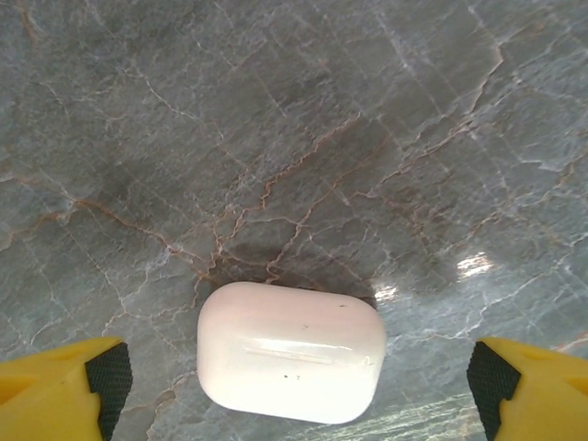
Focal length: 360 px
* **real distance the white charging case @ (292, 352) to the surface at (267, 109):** 73 mm
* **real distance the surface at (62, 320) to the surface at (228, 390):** 71 mm
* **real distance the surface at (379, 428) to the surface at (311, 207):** 91 mm
